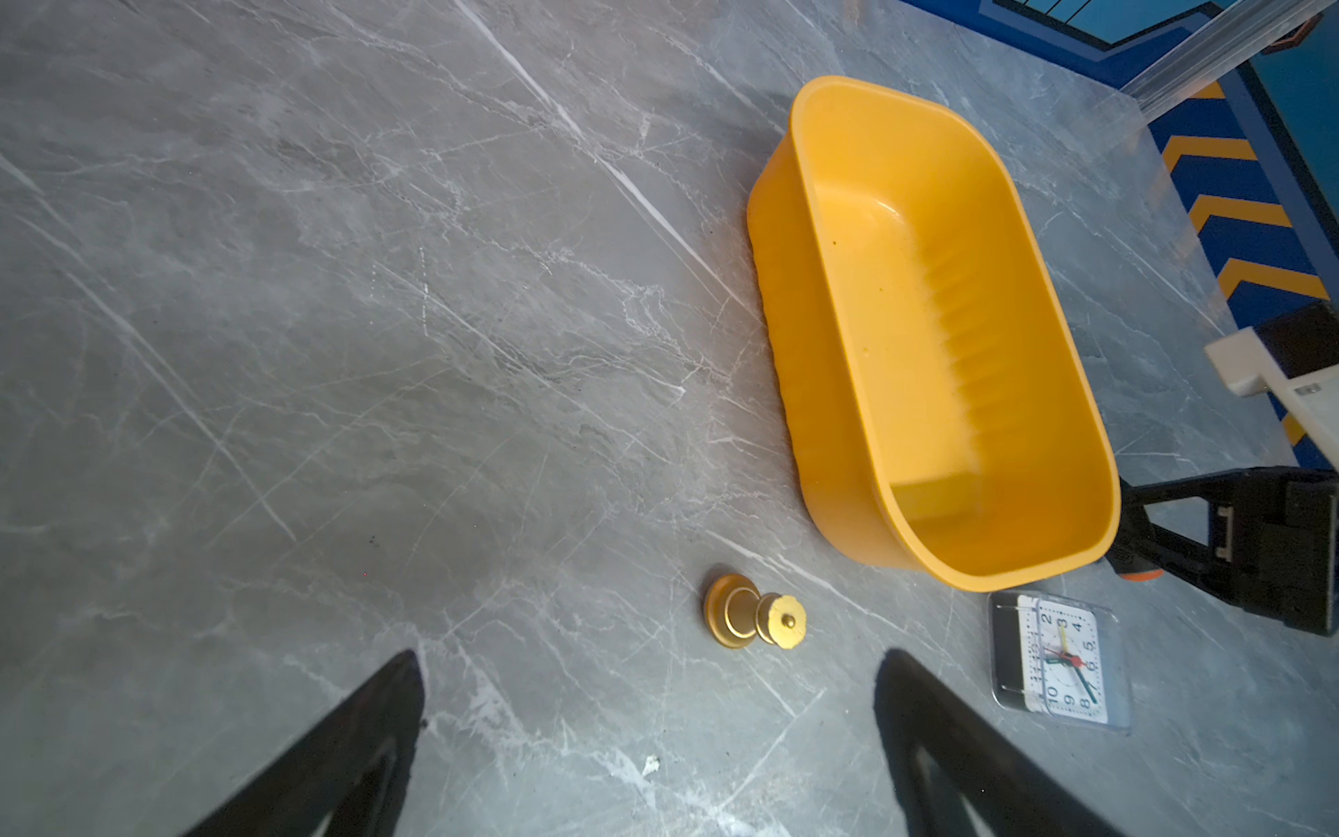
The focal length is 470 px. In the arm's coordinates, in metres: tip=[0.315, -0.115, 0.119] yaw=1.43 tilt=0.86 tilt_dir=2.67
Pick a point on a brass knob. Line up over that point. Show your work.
Brass knob: pixel (741, 614)
Going straight down, the gripper lands at: (558, 634)
Offset right in the image ≈ 0.074 m
Offset up in the image ≈ 0.005 m
Image right, in the arm's axes = (cos(yaw), sin(yaw)) = (cos(1.43), sin(1.43)) = (0.140, 0.990)
Image up, in the arm's axes = (-sin(yaw), cos(yaw)) = (-0.990, 0.140)
Move = offset right * image right + offset up * image up = 0.074 * (0.140, 0.990) + 0.005 * (-0.990, 0.140) = (0.005, 0.074) m
New position = tip + move = (0.315, -0.115) + (0.005, 0.074) = (0.320, -0.041) m
Length of the move = sqrt(0.005^2 + 0.074^2) = 0.074 m
Lined up already (within 0.02 m)? 0.074 >= 0.02, so no
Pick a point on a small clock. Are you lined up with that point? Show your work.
Small clock: pixel (1057, 660)
Going straight down, the gripper lands at: (558, 634)
Offset right in the image ≈ 0.263 m
Offset up in the image ≈ -0.020 m
Image right, in the arm's axes = (cos(yaw), sin(yaw)) = (cos(1.43), sin(1.43)) = (0.140, 0.990)
Image up, in the arm's axes = (-sin(yaw), cos(yaw)) = (-0.990, 0.140)
Move = offset right * image right + offset up * image up = 0.263 * (0.140, 0.990) + (-0.020) * (-0.990, 0.140) = (0.057, 0.258) m
New position = tip + move = (0.315, -0.115) + (0.057, 0.258) = (0.372, 0.143) m
Length of the move = sqrt(0.057^2 + 0.258^2) = 0.264 m
Lined up (within 0.02 m)? 0.264 >= 0.02, so no
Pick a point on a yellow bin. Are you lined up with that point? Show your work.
Yellow bin: pixel (950, 443)
Going straight down, the gripper lands at: (558, 634)
Offset right in the image ≈ 0.241 m
Offset up in the image ≈ 0.096 m
Image right, in the arm's axes = (cos(yaw), sin(yaw)) = (cos(1.43), sin(1.43)) = (0.140, 0.990)
Image up, in the arm's axes = (-sin(yaw), cos(yaw)) = (-0.990, 0.140)
Move = offset right * image right + offset up * image up = 0.241 * (0.140, 0.990) + 0.096 * (-0.990, 0.140) = (-0.061, 0.252) m
New position = tip + move = (0.315, -0.115) + (-0.061, 0.252) = (0.254, 0.137) m
Length of the move = sqrt((-0.061)^2 + 0.252^2) = 0.259 m
Lined up (within 0.02 m)? 0.259 >= 0.02, so no
